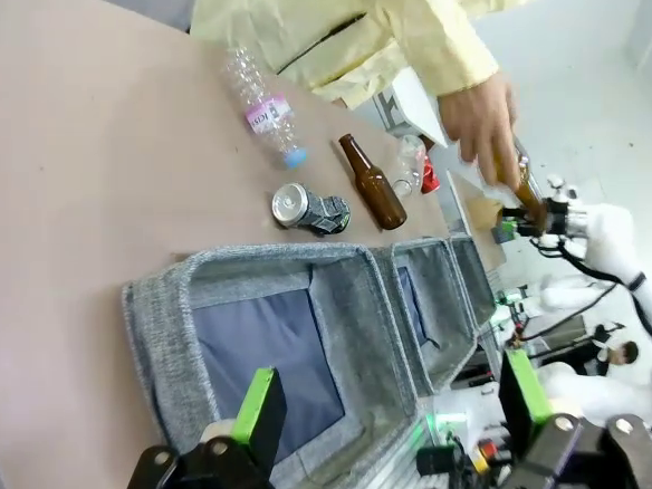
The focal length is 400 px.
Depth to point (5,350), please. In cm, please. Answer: The camera is 19.4 cm from point (5,350).
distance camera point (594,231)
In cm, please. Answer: Point (594,231) sits about 77.1 cm away.
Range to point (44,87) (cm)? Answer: Estimated at 26.5 cm.
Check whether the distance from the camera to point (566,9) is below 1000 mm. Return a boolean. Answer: False
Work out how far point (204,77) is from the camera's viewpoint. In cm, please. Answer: Depth: 45.5 cm.
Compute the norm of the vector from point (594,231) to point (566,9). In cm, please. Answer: About 263.7 cm, straight-line.
